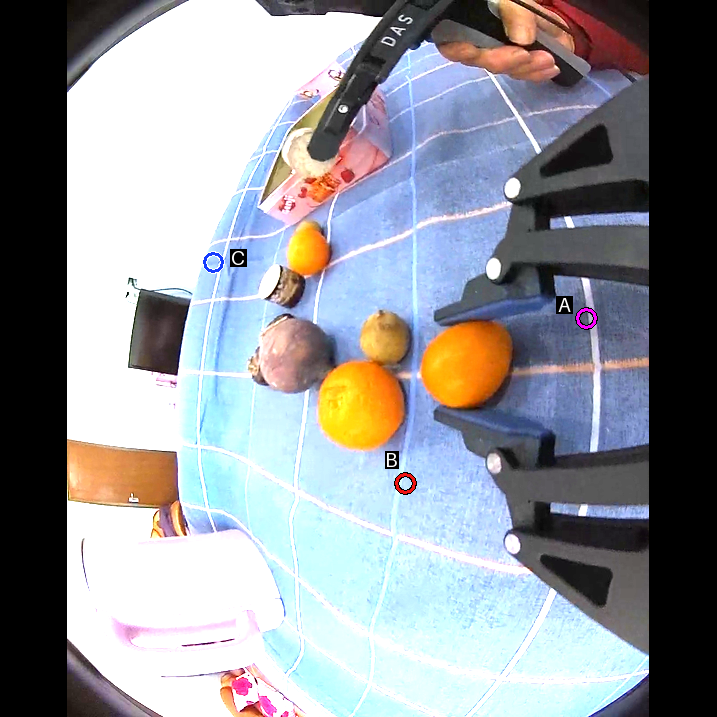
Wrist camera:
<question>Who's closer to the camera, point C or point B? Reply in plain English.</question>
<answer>Point B is nearer the lens.</answer>
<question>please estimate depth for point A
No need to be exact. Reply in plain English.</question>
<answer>It's roughly 3 inches from the lens.</answer>
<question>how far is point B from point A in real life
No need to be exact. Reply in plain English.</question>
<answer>I get 5 inches.</answer>
